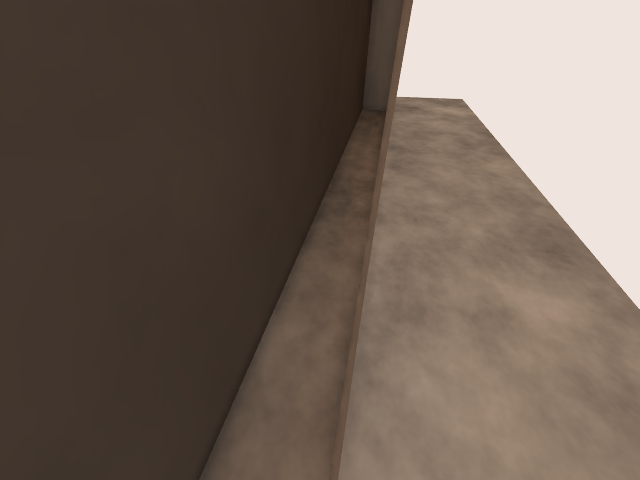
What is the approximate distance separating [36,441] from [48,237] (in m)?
0.142

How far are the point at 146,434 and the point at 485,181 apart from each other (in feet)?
4.344

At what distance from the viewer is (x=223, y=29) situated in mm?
276

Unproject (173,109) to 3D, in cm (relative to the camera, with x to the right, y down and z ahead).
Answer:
(-14.1, -12.6, 22.8)

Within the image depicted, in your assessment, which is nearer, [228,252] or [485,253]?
[228,252]

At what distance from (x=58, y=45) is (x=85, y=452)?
302mm

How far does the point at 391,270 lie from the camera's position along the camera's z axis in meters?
0.687

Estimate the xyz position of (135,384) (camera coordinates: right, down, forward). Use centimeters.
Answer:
(-18.2, 14.3, 23.3)

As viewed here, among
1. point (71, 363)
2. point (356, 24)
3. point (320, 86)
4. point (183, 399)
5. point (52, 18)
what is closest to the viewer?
point (52, 18)

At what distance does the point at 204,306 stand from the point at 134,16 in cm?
29.7

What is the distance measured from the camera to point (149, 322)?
0.781 ft

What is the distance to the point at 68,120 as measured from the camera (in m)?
0.153

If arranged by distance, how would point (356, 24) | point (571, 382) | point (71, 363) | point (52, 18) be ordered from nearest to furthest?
point (52, 18) → point (71, 363) → point (571, 382) → point (356, 24)

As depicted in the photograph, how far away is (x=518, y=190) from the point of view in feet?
3.291

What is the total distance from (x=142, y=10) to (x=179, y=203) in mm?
157

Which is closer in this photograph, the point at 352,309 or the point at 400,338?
the point at 400,338

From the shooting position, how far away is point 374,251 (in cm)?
74.6

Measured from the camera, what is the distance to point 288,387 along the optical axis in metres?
0.468

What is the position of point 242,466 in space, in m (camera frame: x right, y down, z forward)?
(-0.126, 0.370, 0.385)

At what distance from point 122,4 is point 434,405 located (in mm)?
660

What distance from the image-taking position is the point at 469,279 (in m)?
0.659

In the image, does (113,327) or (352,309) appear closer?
(113,327)

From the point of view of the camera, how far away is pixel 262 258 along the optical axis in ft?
1.579
